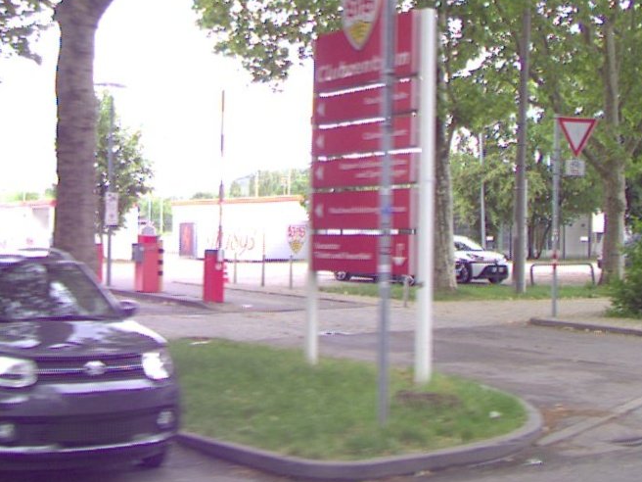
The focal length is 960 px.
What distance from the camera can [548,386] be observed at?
34.8ft

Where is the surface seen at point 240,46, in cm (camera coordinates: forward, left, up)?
(3245, 277, 631)

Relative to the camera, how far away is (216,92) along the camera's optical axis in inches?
790

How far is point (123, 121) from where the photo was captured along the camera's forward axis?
4172cm

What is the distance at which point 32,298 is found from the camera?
7.98 metres

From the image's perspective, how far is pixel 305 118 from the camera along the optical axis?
11232 millimetres

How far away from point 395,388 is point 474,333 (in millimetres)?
7163

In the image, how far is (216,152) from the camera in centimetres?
2037

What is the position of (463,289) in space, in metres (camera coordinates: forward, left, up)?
(24.42, -3.37, -1.13)

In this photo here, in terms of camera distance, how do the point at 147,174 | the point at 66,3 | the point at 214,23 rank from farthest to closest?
the point at 147,174, the point at 214,23, the point at 66,3

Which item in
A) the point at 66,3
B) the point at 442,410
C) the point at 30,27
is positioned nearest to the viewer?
the point at 442,410

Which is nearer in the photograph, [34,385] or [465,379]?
[34,385]

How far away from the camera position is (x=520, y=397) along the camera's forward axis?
9.28 meters

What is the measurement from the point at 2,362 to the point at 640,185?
2458 inches

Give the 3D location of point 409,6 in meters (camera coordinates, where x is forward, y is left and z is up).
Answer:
(9.98, -0.85, 2.27)

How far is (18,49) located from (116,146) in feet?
74.2

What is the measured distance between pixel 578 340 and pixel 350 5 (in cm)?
675

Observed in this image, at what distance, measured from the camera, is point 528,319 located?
18.1m

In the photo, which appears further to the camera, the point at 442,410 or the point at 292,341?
the point at 292,341

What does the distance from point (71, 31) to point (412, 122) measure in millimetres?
3944

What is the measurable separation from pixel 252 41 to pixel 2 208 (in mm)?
32564

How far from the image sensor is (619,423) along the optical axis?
8.89 meters

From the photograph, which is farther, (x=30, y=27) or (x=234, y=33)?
(x=234, y=33)
